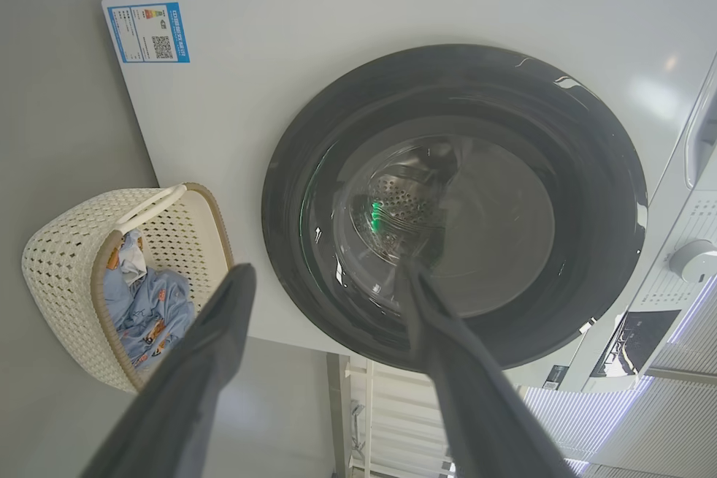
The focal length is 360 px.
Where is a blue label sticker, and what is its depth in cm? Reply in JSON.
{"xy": [147, 23], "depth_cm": 42.8}
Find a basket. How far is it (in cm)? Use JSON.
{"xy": [68, 248], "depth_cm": 37.2}
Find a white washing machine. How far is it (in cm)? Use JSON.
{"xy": [526, 133], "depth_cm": 39.2}
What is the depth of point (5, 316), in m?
0.37
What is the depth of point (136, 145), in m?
0.54
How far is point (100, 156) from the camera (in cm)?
48.2
